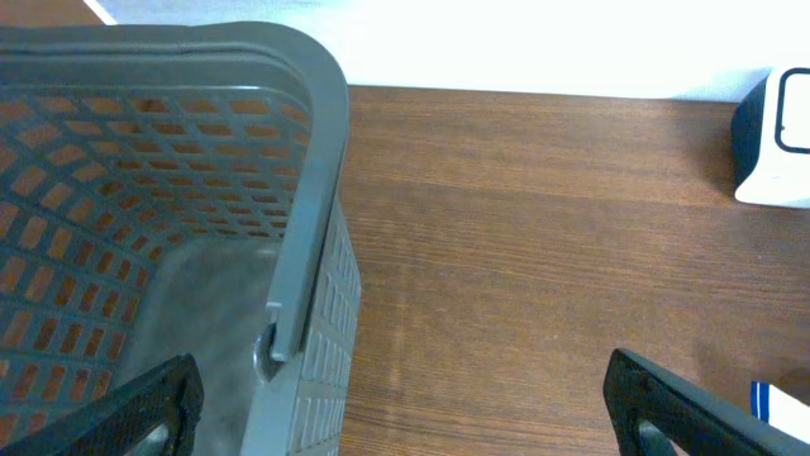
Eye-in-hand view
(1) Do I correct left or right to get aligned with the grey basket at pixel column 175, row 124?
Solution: left
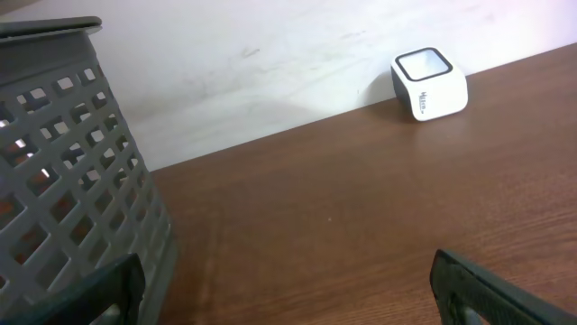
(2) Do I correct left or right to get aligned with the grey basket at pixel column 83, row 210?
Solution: left
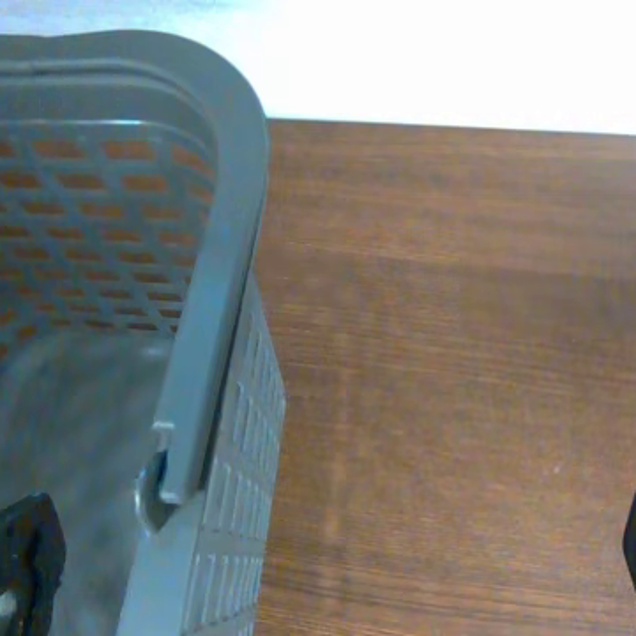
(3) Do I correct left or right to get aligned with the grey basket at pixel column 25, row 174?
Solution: left
